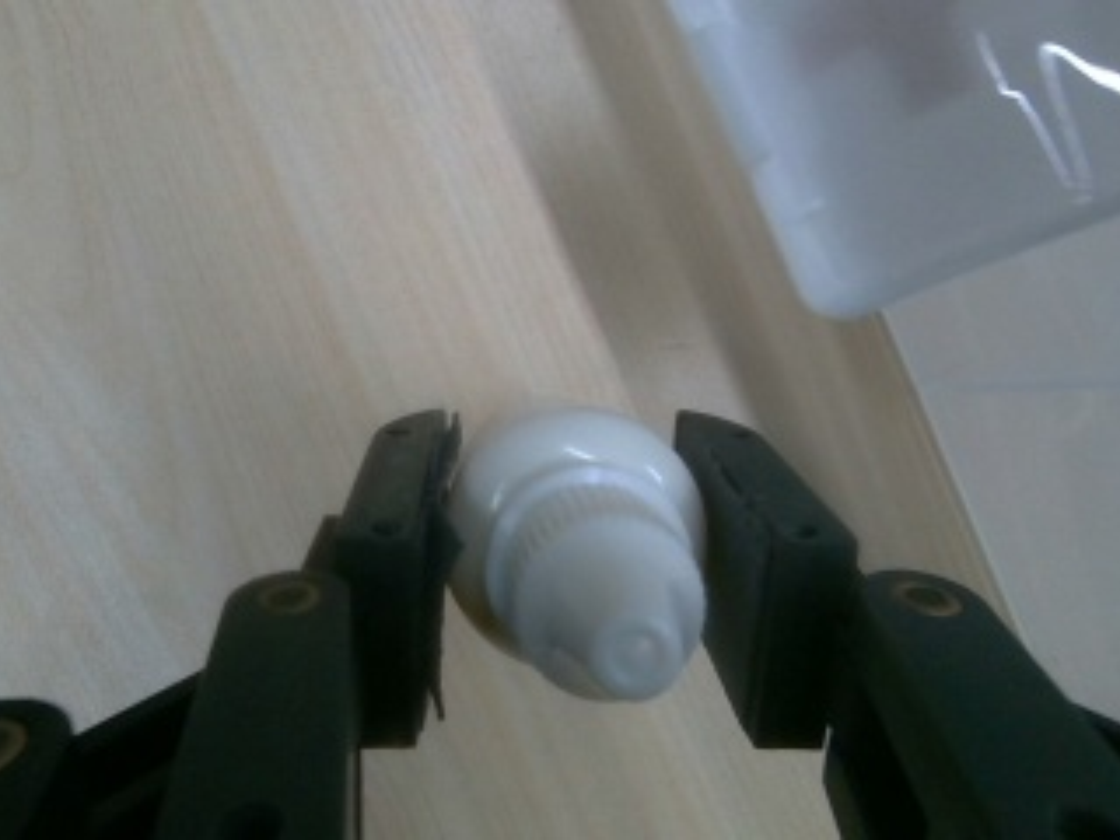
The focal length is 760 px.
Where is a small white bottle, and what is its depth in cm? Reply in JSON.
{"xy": [575, 498], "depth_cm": 7.9}
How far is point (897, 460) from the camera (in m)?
0.16
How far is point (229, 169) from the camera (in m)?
0.15
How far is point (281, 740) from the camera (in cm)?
5.3
